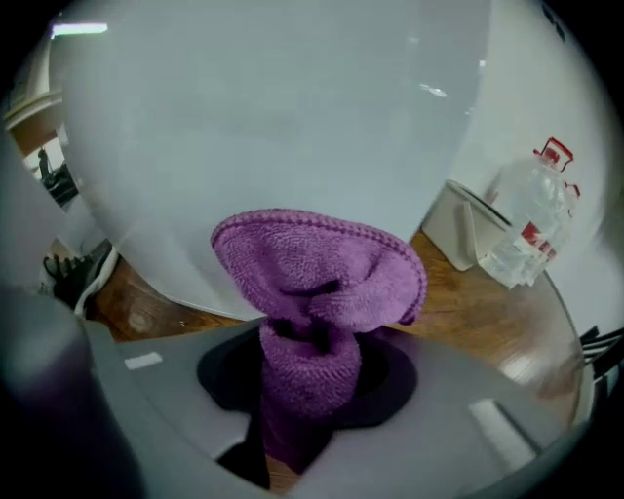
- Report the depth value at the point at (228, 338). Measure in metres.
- 0.057 metres
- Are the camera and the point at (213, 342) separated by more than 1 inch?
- yes
